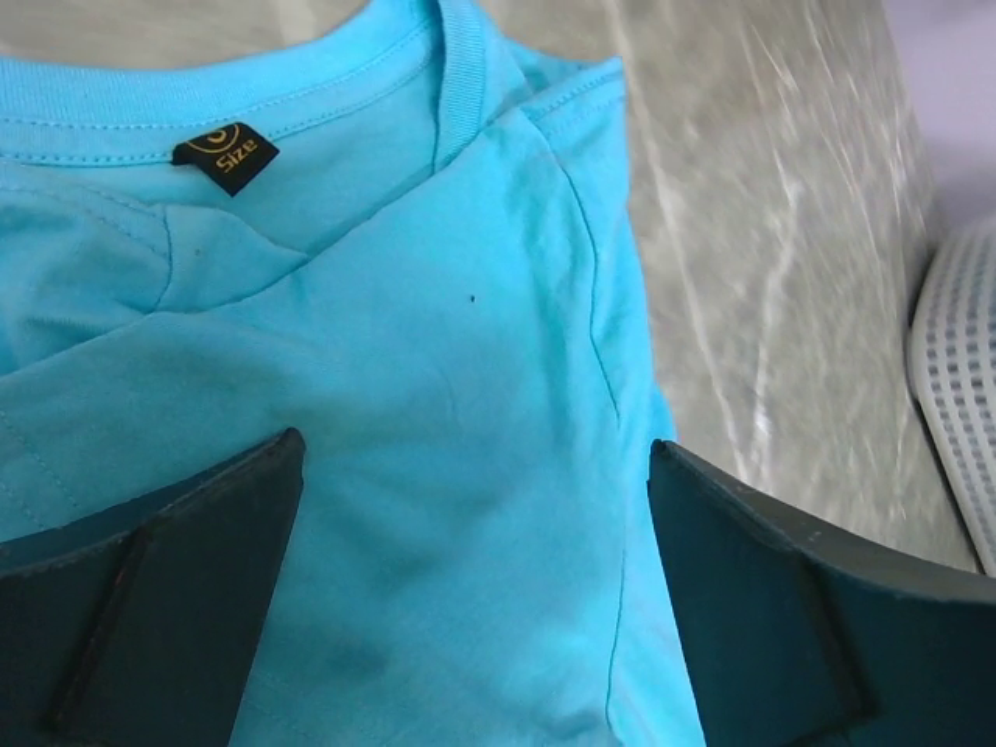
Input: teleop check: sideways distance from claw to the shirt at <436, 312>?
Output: Left: 13 millimeters.
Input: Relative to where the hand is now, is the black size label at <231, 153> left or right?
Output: Left.
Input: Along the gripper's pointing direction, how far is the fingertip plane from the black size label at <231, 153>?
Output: 56 millimeters.
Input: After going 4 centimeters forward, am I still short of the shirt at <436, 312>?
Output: Yes.
